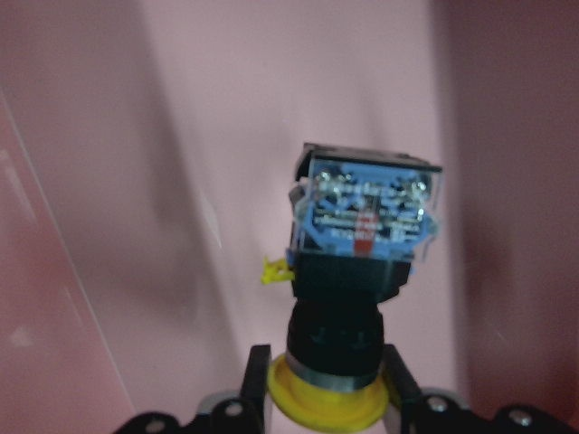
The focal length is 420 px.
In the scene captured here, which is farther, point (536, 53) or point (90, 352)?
point (90, 352)

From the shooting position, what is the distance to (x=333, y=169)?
0.103 m

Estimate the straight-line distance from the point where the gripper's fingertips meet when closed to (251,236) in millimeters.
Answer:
59

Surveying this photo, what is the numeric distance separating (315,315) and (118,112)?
10.0 centimetres

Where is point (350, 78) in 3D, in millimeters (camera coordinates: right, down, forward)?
(22, -51, 151)

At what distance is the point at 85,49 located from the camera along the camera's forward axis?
0.143 meters

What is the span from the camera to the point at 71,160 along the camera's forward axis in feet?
0.510

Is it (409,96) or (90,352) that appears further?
(90,352)

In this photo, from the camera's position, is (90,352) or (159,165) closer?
(159,165)

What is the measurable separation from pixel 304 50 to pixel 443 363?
0.151 m

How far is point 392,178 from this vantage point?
104 mm

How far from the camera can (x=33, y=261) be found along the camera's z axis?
16.6 centimetres

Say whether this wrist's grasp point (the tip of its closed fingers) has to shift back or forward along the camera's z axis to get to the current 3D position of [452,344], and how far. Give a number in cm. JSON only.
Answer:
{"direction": "forward", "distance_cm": 3.2}

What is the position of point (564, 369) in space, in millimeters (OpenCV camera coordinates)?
(131, 72, 200)

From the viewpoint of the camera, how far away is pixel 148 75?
14.7 centimetres

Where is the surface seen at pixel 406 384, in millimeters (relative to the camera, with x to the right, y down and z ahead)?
(35, 50, 125)

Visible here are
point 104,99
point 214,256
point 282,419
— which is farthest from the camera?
point 282,419

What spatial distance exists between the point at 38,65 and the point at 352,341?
0.454ft

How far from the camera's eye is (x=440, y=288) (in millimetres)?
182

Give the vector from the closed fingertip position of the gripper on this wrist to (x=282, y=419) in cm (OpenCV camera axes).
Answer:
(-1.6, 3.9, 4.0)

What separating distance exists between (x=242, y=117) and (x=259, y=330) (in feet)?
0.299

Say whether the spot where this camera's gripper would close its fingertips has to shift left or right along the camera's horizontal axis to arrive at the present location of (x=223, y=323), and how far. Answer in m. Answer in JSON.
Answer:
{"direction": "left", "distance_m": 0.041}

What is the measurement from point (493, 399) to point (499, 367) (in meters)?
0.019

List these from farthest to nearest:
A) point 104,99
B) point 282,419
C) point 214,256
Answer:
1. point 282,419
2. point 214,256
3. point 104,99

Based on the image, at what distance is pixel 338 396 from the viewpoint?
12.0 centimetres

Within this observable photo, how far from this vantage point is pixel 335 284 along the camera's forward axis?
0.371 feet

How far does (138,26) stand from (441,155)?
118mm
